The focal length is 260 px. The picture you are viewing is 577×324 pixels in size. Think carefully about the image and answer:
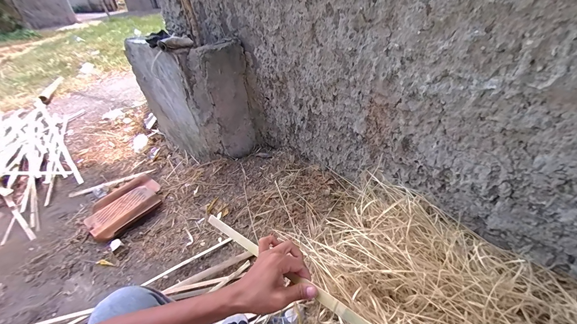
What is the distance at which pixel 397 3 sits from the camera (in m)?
0.697

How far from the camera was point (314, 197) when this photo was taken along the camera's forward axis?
111.9 centimetres

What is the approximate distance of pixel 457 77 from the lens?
2.225 feet

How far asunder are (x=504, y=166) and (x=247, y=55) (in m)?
1.034

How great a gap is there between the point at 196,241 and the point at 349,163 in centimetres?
71.5

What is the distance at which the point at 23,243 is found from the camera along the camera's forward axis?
118.9cm

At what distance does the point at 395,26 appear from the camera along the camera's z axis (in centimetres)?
72.7

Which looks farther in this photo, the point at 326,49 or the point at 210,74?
the point at 210,74

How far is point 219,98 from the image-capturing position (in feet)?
3.835

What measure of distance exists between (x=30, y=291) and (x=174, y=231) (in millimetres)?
536

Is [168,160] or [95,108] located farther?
[95,108]

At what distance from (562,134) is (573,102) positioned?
0.080 metres

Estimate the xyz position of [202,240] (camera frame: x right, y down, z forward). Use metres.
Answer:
(-0.354, 0.325, 1.058)

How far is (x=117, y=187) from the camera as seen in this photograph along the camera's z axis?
1391mm

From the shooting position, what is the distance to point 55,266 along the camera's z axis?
1.034 meters

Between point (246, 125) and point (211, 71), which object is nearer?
point (211, 71)

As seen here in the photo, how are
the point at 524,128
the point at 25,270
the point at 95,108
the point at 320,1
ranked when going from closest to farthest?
1. the point at 524,128
2. the point at 320,1
3. the point at 25,270
4. the point at 95,108

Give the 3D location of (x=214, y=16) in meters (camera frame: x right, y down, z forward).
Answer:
(-0.339, -0.665, 1.175)

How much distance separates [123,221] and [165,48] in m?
0.776

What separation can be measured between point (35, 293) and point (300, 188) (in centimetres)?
108.4

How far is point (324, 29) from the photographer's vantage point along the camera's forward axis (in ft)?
2.841

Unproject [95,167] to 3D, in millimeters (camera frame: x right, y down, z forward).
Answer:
(-1176, 31, 1564)

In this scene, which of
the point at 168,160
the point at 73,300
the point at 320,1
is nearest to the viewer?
the point at 320,1
